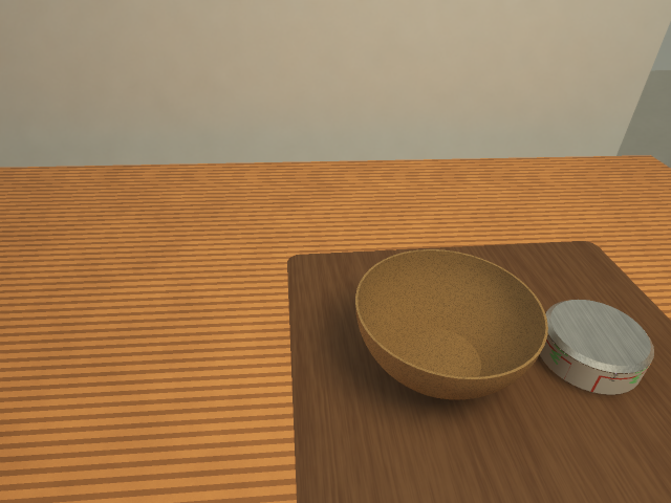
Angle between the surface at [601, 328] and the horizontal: 0°
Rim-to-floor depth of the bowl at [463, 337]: 6.3 cm
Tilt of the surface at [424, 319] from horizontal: 43°
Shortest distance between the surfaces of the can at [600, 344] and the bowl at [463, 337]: 2.5 cm
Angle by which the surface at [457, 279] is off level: 67°
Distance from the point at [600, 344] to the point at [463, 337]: 10.8 cm
